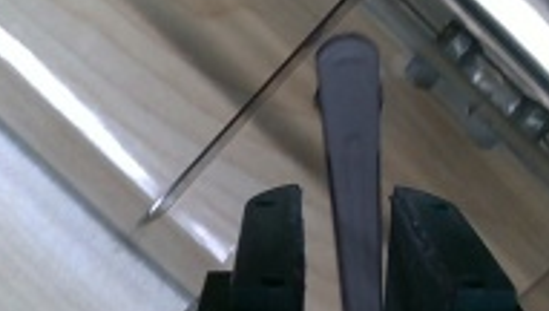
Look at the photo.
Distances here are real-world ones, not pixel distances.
**Question:** Tell me how far it is between point (400, 119) and point (472, 76). Tell me briefly.
**Answer:** Somewhere around 0.027 metres.

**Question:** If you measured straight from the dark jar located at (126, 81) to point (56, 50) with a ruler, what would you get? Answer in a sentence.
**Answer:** I don't see any dark jar in this image.

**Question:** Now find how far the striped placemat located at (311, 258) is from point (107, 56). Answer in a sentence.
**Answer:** The camera can't see the striped placemat from here.

**Question:** Find the slim grey plastic utensil handle. Give the pixel, then the depth in m.
**Answer:** (349, 182), 0.094 metres

